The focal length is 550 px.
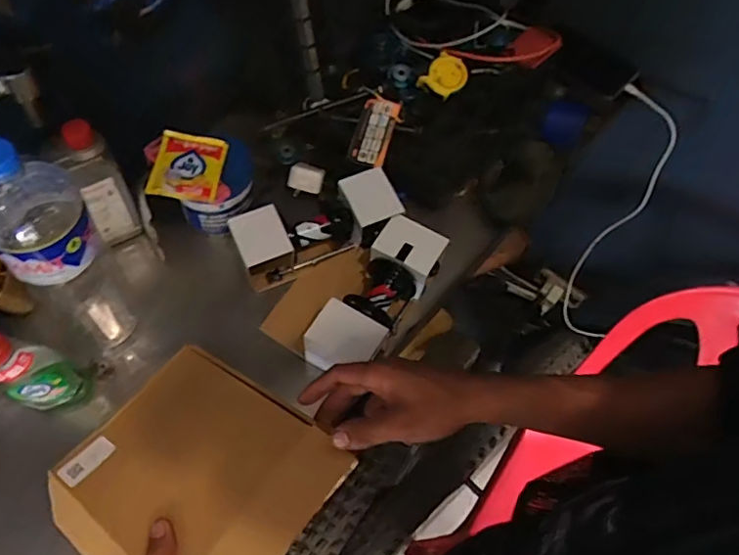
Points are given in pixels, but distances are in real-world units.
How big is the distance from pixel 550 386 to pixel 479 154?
0.38 meters

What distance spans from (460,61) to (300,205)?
29.6cm

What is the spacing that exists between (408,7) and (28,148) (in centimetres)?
63.1

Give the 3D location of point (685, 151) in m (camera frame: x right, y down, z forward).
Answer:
(0.453, -0.182, 0.838)

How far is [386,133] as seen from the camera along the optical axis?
723mm

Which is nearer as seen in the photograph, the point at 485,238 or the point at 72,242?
the point at 72,242

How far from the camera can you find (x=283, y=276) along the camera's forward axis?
67.8 centimetres

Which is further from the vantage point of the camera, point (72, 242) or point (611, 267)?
point (611, 267)

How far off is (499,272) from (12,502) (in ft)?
3.51

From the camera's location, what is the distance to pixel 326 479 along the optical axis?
47.2cm

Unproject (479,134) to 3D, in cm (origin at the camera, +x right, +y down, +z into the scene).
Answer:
(14.7, -19.4, 76.0)

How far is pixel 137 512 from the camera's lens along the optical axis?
456 millimetres

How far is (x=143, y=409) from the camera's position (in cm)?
52.3

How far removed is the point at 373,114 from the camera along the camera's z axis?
0.73m

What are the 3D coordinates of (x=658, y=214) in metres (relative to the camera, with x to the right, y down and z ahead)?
(0.459, -0.100, 0.927)

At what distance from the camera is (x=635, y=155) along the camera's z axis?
3.009 feet

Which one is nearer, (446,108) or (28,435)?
(28,435)

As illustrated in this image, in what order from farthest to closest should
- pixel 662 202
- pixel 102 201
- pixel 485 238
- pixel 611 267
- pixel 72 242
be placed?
pixel 611 267 > pixel 662 202 > pixel 485 238 > pixel 102 201 > pixel 72 242

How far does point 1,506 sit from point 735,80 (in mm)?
1067

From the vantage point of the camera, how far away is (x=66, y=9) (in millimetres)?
494

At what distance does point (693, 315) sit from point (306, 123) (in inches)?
24.34

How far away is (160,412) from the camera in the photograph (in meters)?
0.52

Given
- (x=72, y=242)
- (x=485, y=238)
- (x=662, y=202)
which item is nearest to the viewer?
(x=72, y=242)
